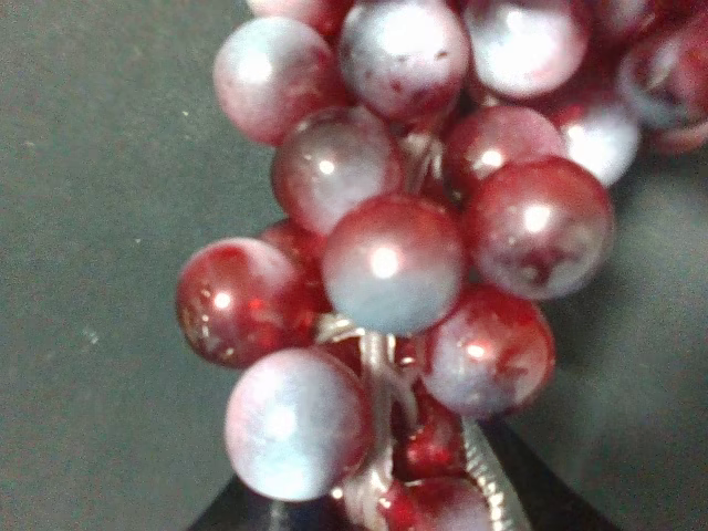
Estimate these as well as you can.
Who is nearer to the camera, the spot at pixel x=216, y=20 or the spot at pixel x=653, y=399? Answer: the spot at pixel x=216, y=20
How far is the spot at pixel x=216, y=20 to the spot at pixel x=656, y=356? Answer: about 13.5 cm
Estimate, in the real 3D scene, the distance from the spot at pixel x=126, y=248 to the spot at pixel x=653, y=399. Answer: about 13.8 cm
How far does the camera sit from the spot at pixel x=593, y=414? Answer: about 17.6 cm
depth of the spot at pixel x=126, y=248 Answer: about 16.3 cm
